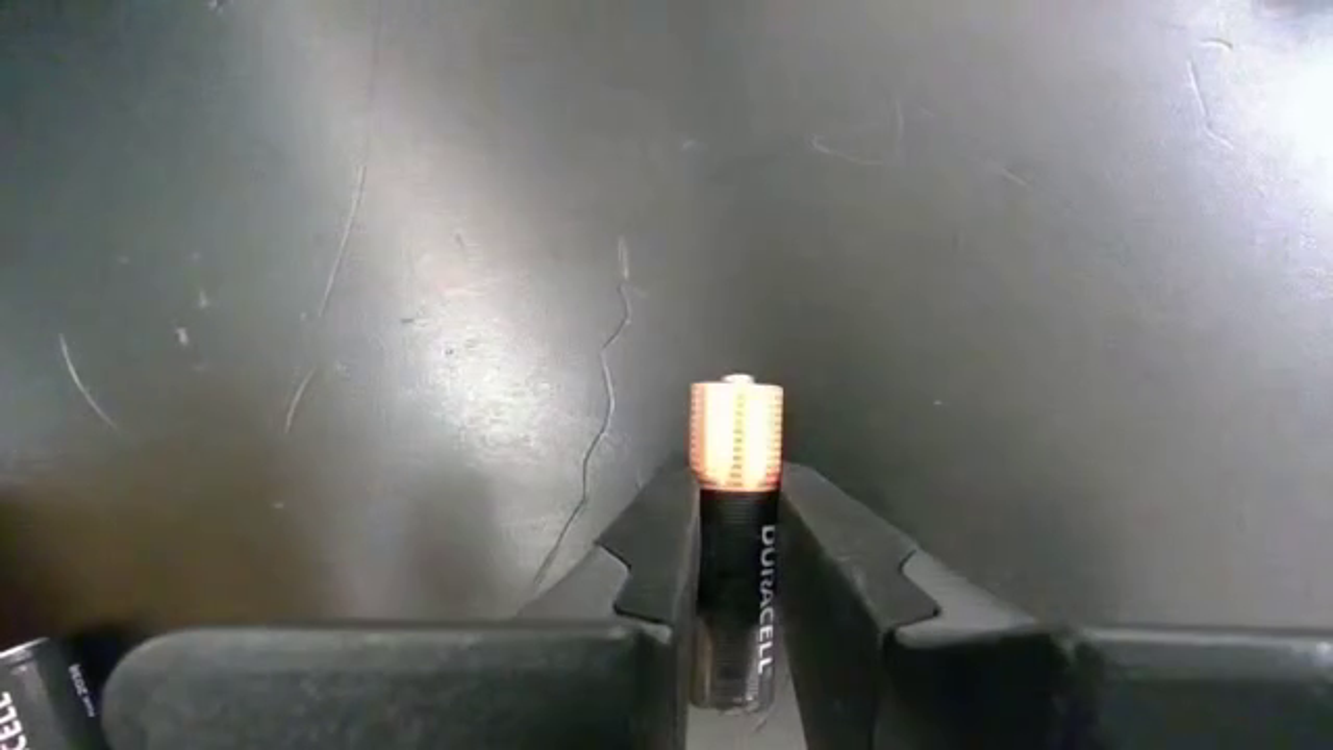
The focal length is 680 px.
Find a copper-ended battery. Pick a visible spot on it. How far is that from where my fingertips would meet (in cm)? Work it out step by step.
Where the fingertips would meet: at (735, 501), depth ≈ 11.0 cm
Copper-ended battery: at (734, 405), depth ≈ 9.4 cm
Forward = object depth - fingertip depth = 9.4 - 11.0 = -1.6 cm
Right of the fingertips ≈ -0.2 cm
Down from the fingertips ≈ -1.6 cm
Distance = sqrt(forward^2 + right^2 + down^2) = sqrt((-1.6)^2 + (-0.2)^2 + (-1.6)^2) = 2.3 cm
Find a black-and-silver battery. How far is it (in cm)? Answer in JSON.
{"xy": [48, 701], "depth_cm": 10.2}
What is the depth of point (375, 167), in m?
0.10
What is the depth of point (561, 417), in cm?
10.0
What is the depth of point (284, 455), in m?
0.10
